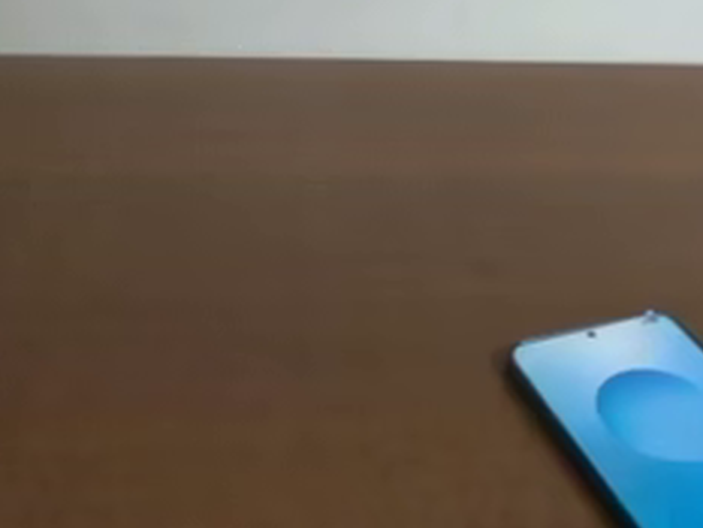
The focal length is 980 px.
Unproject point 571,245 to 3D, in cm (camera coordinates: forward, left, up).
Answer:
(45.7, -10.2, 0.9)

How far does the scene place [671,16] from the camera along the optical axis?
626mm

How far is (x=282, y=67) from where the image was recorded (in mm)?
609

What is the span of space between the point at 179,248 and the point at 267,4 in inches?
8.88

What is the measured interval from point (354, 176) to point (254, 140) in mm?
64

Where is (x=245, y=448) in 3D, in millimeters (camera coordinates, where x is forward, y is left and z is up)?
(345, 37, -63)

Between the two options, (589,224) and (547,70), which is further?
(547,70)

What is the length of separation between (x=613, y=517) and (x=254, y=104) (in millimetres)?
331

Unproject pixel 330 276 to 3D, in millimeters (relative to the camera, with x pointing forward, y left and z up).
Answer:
(431, 9, -5)

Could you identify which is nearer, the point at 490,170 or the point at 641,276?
the point at 641,276

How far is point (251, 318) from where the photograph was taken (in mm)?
404

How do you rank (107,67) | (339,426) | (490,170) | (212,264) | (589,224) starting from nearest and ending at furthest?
(339,426), (212,264), (589,224), (490,170), (107,67)

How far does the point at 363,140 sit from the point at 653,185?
0.508 ft

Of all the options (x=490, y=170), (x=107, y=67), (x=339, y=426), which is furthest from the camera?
(x=107, y=67)

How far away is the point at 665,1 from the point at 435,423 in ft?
1.27

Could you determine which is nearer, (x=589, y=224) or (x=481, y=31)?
(x=589, y=224)

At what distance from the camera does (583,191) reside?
500 mm

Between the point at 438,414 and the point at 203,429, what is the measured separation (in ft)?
0.28

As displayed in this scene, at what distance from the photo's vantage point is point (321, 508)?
0.32 m

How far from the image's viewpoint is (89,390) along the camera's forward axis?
0.36 metres

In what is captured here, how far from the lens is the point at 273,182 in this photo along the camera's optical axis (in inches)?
19.41

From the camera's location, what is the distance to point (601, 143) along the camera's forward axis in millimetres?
546

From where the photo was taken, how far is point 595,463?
335 millimetres
